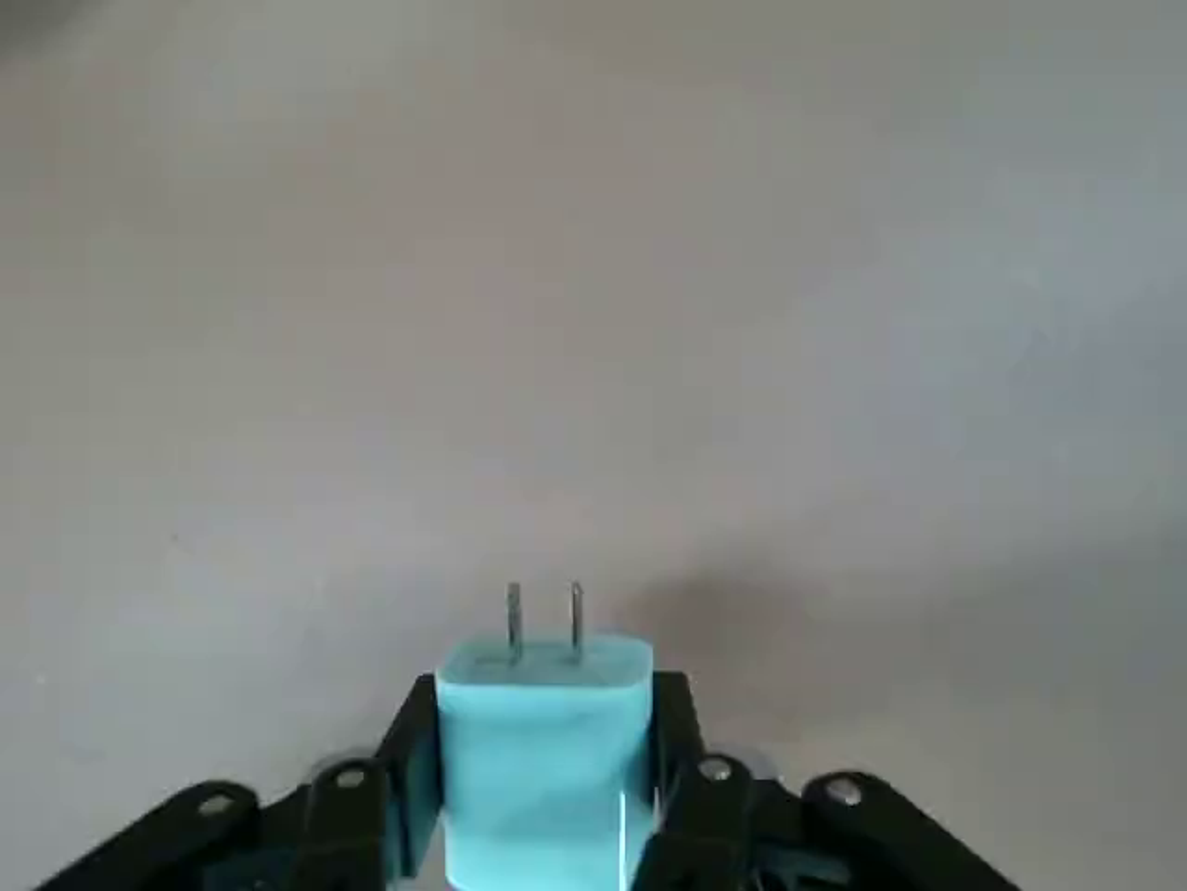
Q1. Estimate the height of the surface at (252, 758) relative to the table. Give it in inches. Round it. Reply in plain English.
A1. It's 0 inches up.

